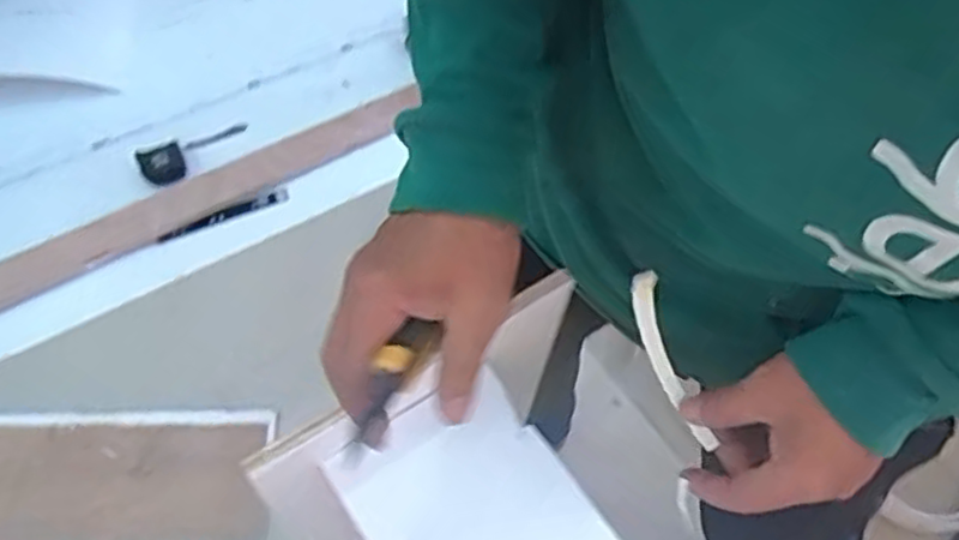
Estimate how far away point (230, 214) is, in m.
1.40
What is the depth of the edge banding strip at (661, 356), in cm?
45.5
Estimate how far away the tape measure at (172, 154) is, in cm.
147.5
